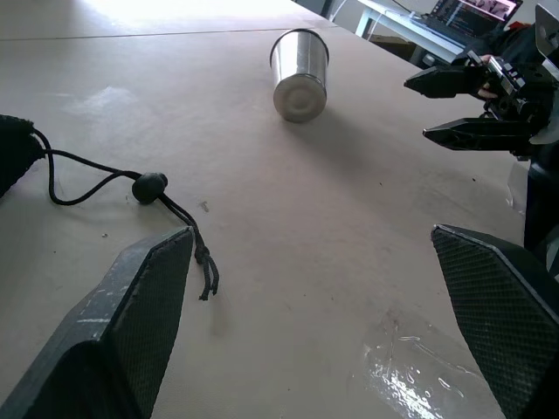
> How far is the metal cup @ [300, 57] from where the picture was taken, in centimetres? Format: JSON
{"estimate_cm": 29.1}
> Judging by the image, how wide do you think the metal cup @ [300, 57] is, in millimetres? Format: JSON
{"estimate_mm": 45}
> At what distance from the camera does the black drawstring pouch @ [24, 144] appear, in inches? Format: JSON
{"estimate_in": 6.2}
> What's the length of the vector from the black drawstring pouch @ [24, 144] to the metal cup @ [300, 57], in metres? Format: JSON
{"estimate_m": 0.215}
